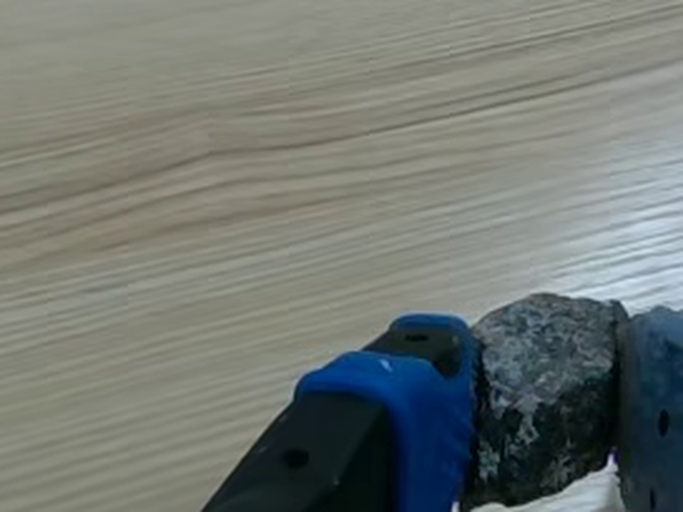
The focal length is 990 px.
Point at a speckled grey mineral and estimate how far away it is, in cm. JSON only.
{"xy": [543, 397], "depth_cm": 13.0}
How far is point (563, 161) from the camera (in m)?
0.23
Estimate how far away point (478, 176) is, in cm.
22.8
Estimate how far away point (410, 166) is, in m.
0.23
